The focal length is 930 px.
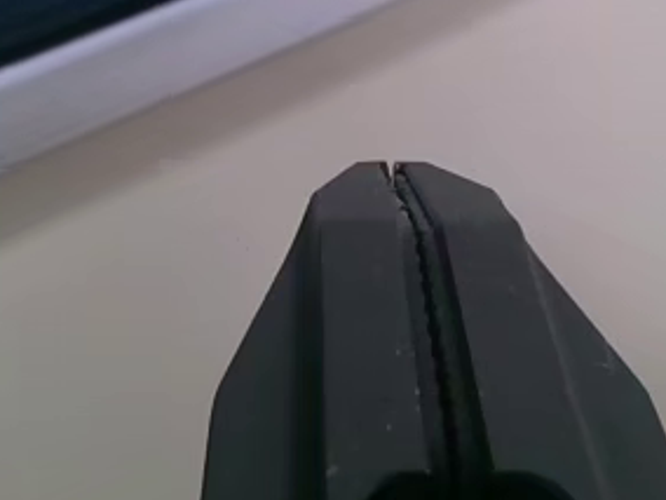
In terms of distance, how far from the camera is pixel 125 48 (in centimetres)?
12.9

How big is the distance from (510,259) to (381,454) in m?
0.022

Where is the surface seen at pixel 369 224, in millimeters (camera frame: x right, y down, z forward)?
(3, -2, 79)

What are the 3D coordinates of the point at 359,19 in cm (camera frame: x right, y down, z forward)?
(0.5, -4.0, 15.7)

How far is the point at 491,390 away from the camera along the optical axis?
0.064 metres

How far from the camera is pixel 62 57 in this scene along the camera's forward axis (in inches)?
4.88

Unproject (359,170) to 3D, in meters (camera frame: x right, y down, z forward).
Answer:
(0.003, -0.008, 0.089)

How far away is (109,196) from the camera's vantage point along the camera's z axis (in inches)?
5.36

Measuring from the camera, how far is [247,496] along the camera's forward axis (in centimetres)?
6.4

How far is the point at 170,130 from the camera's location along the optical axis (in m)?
0.143

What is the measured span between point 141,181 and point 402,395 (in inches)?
3.29

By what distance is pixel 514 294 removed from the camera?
0.235 ft

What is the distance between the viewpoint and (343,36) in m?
0.155

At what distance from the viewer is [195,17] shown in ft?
0.424

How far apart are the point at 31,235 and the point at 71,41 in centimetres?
2.8
